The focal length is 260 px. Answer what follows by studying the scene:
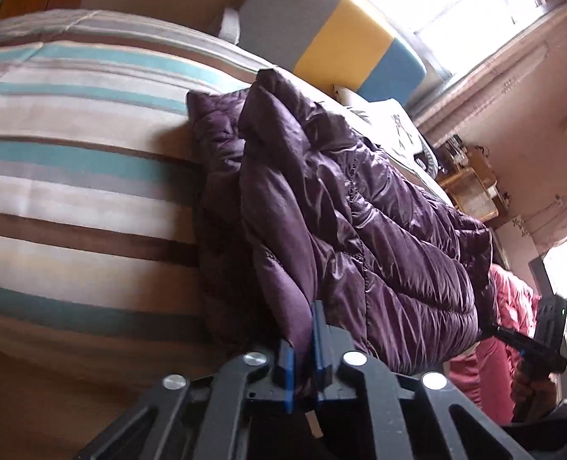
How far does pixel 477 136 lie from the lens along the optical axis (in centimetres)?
180.4

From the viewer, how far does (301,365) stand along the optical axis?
8.9 centimetres

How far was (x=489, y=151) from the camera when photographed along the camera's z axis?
75.67 inches

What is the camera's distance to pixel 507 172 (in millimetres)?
2113

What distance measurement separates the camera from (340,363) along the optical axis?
0.075m

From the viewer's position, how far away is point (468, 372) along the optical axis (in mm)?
750

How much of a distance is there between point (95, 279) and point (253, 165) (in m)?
0.107

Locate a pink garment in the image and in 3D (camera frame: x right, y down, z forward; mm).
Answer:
[505,300], at (1023, 310, 839)

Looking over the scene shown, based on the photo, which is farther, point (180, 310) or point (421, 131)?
point (421, 131)

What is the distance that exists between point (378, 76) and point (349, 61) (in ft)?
0.675

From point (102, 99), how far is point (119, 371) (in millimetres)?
233

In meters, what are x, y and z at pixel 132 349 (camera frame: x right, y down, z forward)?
(-0.080, 0.061, 0.109)

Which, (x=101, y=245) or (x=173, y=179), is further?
(x=173, y=179)

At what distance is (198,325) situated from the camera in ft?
0.450

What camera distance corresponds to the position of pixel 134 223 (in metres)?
0.146

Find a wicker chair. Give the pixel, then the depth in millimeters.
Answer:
[472,191], 1454 millimeters

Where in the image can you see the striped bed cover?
(69, 174)

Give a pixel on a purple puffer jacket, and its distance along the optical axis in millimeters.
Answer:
(363, 225), 181 millimeters

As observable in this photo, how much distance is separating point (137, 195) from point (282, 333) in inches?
5.28

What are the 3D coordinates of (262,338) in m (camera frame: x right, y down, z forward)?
(-0.008, 0.041, 0.094)

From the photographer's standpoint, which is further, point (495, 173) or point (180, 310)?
point (495, 173)
